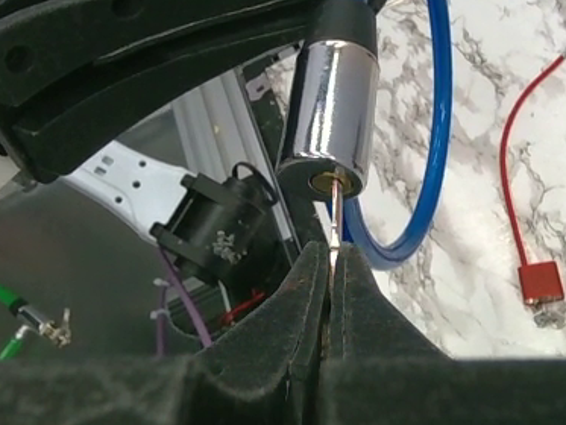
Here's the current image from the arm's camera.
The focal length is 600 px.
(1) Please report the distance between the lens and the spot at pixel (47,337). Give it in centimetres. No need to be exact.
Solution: 68 centimetres.
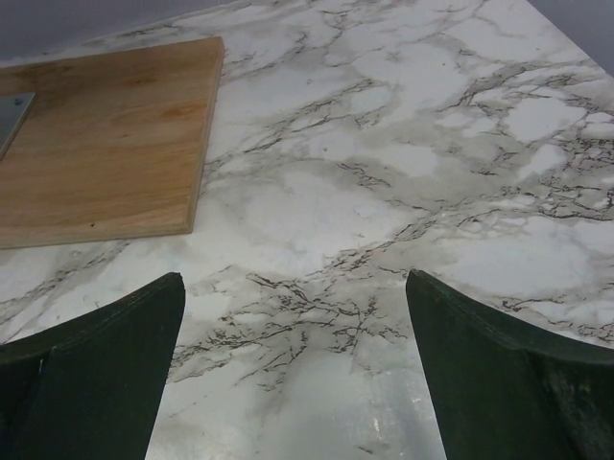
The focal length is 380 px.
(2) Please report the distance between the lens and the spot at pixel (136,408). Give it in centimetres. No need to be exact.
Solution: 11 centimetres.
